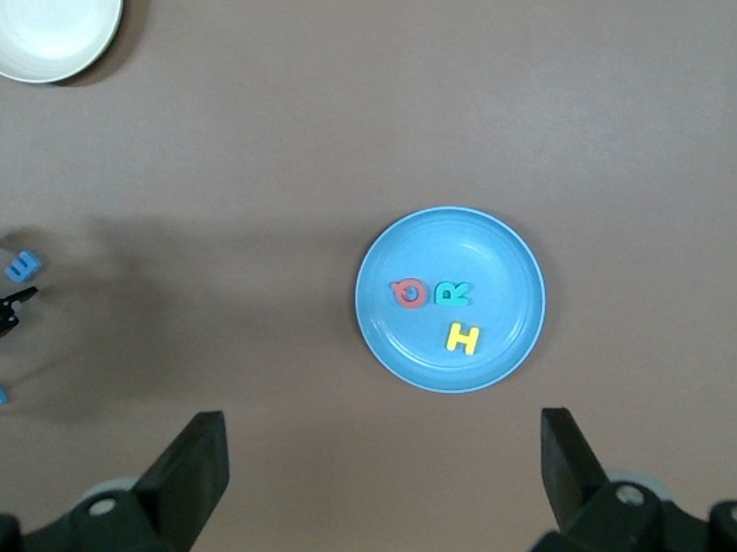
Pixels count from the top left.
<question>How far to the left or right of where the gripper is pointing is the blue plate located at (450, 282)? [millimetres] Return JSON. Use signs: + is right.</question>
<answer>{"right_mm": 46}</answer>
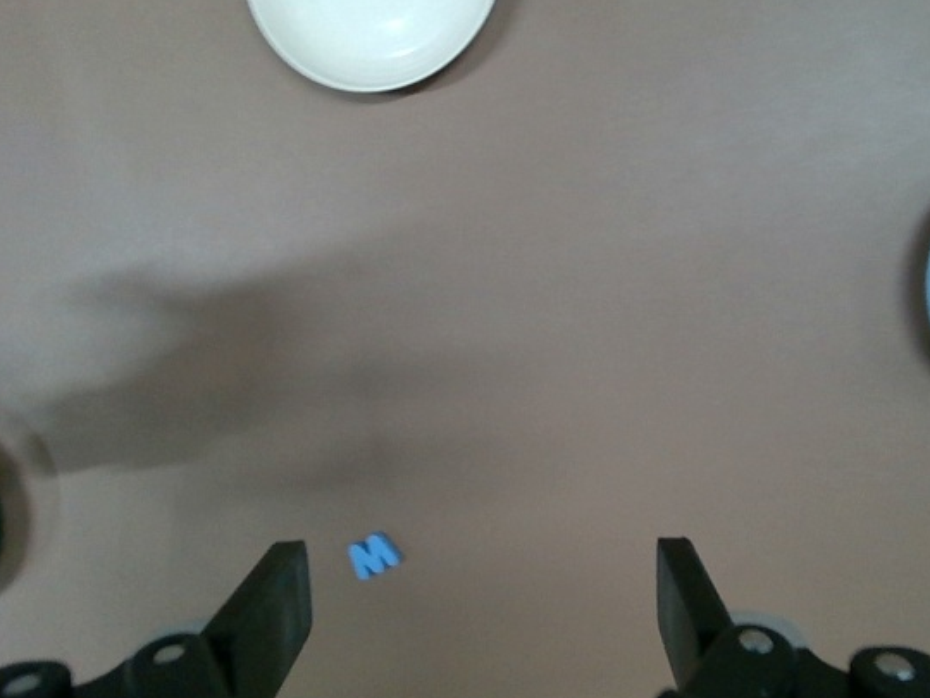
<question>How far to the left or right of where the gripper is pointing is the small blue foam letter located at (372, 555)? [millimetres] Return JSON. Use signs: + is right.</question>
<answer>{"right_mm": -115}</answer>
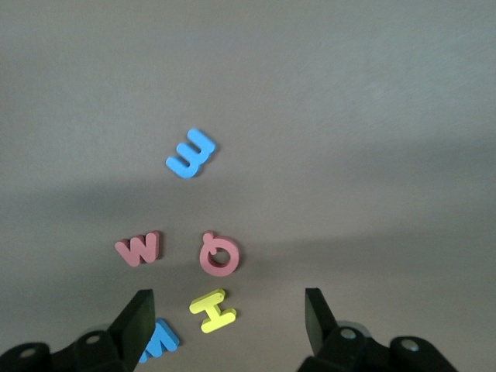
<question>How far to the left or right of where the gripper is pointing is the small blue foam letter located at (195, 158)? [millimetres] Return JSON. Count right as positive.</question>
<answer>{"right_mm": -30}</answer>
